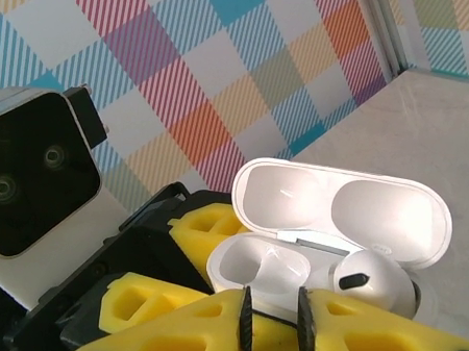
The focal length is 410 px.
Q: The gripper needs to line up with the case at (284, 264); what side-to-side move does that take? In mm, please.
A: Right by 3 millimeters
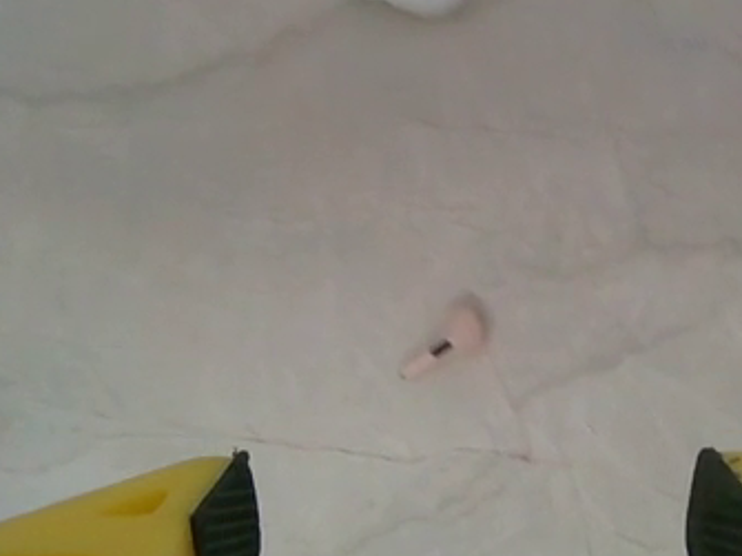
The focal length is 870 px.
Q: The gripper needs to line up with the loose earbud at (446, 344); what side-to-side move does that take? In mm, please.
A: Left by 6 millimeters
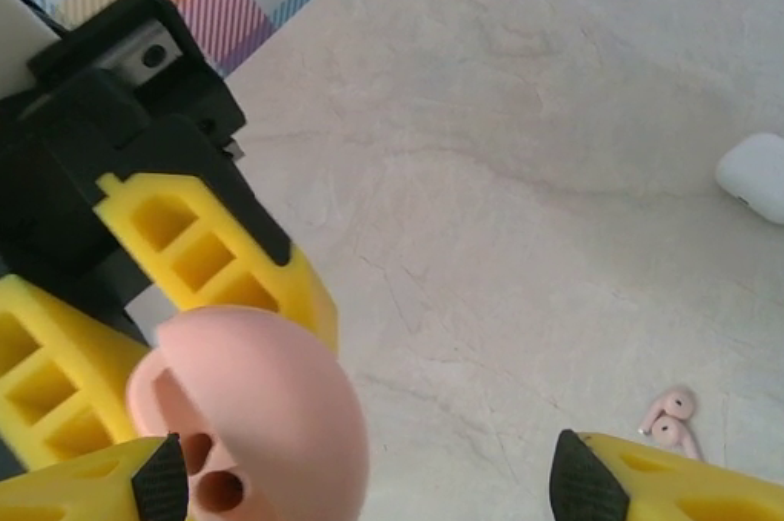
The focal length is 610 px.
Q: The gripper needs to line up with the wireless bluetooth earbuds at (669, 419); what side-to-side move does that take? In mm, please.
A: Right by 171 millimeters
